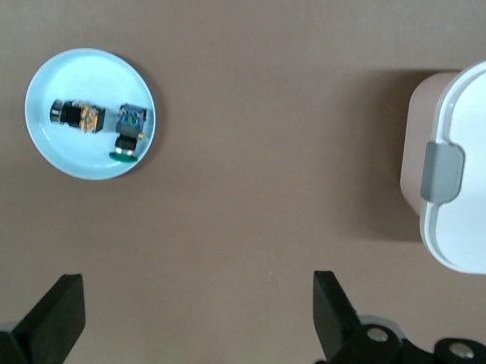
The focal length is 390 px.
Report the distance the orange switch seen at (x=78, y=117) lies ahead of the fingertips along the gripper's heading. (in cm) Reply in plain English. Along the tool axis, the orange switch seen at (x=78, y=117) sits beyond the tool tip by 36.9 cm.
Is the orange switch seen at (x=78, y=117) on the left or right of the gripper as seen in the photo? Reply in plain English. For alignment with the orange switch seen at (x=78, y=117), the direction of travel is left.
